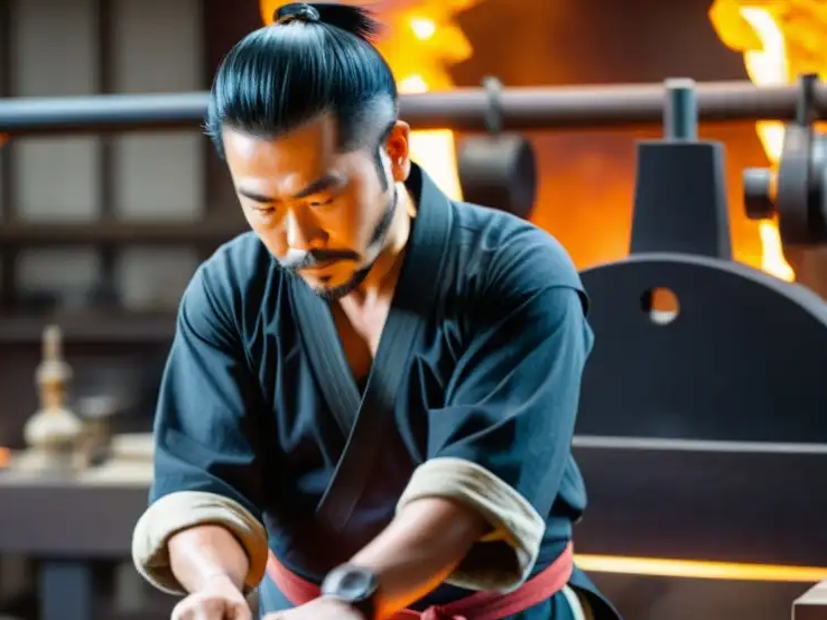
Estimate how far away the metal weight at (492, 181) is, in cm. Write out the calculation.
Edge pixels: (515, 133), (515, 215)
Actual span ≈ 18.8 cm
Span in pixels = 215 − 133 = 82 px
Focal length ≈ 1740 px
Depth = focal length × actual span ÷ span in pixels = 1740 × 18.8 ÷ 82 = 398.9 cm
